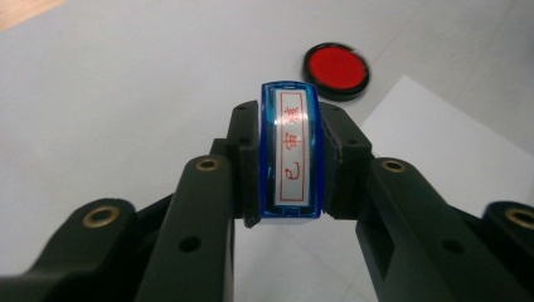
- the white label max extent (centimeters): 4.5
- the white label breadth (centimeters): 1.2
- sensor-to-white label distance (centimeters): 10.0
